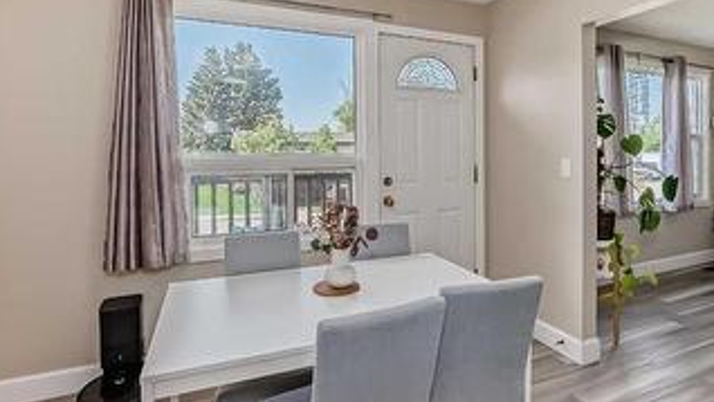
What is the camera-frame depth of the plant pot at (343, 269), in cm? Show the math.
Opposite edges: (340, 249), (340, 294)
Real size across the line of sight ≈ 17.8 cm
Size in pixels = 294 - 249 = 45 px
Focal length ≈ 430 px
Distance = focal length * real size / size in pixels = 430 * 17.8 / 45 = 170.1 cm
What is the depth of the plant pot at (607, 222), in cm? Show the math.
Opposite edges: (604, 207), (603, 241)
Real size across the line of sight ≈ 23.7 cm
Size in pixels = sqrt((604 - 603)^2 + (241 - 207)^2) = 34 px
Distance = focal length * real size / size in pixels = 430 * 23.7 / 34 = 299.7 cm
